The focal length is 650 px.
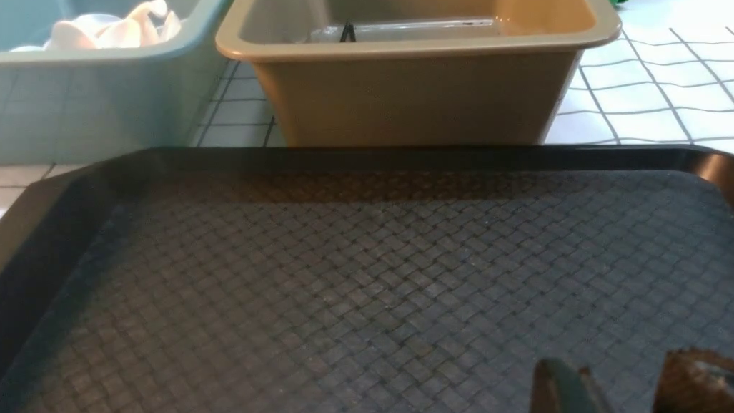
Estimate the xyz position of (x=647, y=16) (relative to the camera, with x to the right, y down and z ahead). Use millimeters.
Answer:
(262, -177, 612)

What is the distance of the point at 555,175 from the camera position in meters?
0.409

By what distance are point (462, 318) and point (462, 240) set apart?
0.200ft

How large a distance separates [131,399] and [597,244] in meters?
0.249

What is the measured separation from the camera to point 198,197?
0.414 metres

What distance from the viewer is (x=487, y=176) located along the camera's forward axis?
0.414 metres

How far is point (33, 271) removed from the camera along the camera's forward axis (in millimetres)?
336

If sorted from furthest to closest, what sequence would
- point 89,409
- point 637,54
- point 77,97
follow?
point 637,54
point 77,97
point 89,409

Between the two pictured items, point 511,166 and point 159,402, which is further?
point 511,166

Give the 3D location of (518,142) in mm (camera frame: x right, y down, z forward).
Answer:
(99, -42, 424)

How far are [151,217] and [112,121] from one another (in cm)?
7.2

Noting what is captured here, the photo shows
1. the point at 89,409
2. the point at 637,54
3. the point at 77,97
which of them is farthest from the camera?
the point at 637,54

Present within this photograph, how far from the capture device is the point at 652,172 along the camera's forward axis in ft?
1.327

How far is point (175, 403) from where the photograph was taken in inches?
11.26

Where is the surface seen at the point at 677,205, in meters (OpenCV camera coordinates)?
(0.181, -0.001, 0.377)

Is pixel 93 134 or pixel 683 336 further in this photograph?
pixel 93 134

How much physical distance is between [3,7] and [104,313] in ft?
1.233

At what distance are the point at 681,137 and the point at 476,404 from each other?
0.896 feet

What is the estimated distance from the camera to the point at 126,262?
367mm

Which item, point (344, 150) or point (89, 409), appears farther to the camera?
point (344, 150)

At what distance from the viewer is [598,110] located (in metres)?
0.480

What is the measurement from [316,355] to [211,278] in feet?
0.274

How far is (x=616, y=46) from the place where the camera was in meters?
0.563
